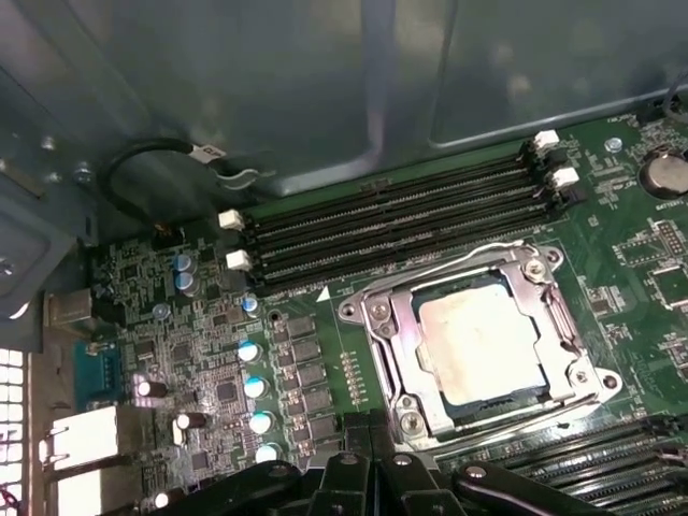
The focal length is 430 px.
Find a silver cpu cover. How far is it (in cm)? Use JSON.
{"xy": [474, 332], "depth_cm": 17.2}
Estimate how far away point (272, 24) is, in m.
0.125
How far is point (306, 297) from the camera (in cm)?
19.0
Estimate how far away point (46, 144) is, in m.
0.139
